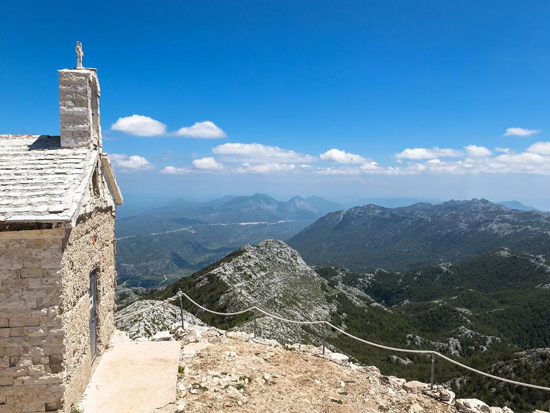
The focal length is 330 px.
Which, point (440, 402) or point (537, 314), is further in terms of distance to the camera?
point (537, 314)

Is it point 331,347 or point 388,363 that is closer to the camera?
point 331,347

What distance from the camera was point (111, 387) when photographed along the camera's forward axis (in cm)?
915

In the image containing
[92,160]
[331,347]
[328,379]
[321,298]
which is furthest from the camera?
[321,298]

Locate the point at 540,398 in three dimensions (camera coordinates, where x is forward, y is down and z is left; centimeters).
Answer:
(2478, 1401, -1938)

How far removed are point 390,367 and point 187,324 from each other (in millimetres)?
37413

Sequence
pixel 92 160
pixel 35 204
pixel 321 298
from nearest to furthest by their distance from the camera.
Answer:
1. pixel 35 204
2. pixel 92 160
3. pixel 321 298

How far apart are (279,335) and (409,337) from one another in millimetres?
32838

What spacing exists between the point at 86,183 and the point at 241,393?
7.18 meters

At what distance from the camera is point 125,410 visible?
814 centimetres

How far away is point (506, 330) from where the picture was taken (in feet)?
208

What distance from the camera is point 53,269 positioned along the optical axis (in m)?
7.14

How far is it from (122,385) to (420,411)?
8.62 meters

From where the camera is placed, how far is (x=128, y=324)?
849 inches

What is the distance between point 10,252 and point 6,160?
125 inches

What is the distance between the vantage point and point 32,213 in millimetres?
6722

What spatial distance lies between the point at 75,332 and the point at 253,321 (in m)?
28.3

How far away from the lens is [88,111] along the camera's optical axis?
9975mm

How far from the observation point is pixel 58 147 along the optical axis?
9664mm

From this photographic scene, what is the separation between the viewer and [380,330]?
189 ft

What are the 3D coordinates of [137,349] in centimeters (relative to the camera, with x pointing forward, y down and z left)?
(1153, 501, 485)

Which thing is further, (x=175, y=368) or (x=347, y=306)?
(x=347, y=306)

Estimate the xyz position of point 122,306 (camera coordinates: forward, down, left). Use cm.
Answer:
(4380, 1337, 2043)
